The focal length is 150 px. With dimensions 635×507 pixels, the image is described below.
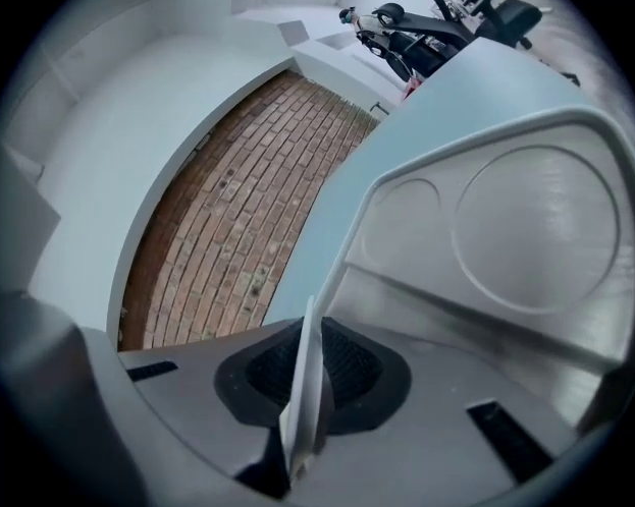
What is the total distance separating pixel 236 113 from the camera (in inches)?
25.71

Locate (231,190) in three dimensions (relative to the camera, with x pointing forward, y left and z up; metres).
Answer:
(0.655, 0.415, 0.301)

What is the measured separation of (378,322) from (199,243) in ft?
2.519

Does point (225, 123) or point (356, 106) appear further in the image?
point (356, 106)

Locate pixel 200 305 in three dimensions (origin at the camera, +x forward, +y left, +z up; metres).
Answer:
(0.589, 0.534, -0.245)

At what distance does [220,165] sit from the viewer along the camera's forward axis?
0.634 metres

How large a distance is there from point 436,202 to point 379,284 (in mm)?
83

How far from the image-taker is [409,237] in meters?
0.117

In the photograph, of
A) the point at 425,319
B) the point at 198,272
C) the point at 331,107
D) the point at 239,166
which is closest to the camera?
the point at 425,319

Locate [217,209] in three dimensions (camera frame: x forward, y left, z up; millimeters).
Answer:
(632, 469, 205)

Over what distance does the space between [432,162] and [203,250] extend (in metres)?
0.801

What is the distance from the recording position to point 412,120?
20.3cm

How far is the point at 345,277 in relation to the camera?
0.185 m

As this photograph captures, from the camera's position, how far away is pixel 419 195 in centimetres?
11.9

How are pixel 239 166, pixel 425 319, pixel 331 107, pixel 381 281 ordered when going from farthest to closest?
pixel 331 107, pixel 239 166, pixel 381 281, pixel 425 319

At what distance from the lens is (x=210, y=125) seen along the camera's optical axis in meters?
0.545

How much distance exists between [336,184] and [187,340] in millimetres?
961

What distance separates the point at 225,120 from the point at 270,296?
3.346ft

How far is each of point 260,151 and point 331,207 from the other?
0.595 metres

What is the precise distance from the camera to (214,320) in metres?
0.607

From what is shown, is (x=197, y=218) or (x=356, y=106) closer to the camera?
(x=197, y=218)

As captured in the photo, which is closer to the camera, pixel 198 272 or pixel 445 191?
pixel 445 191

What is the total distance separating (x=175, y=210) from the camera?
0.559 metres
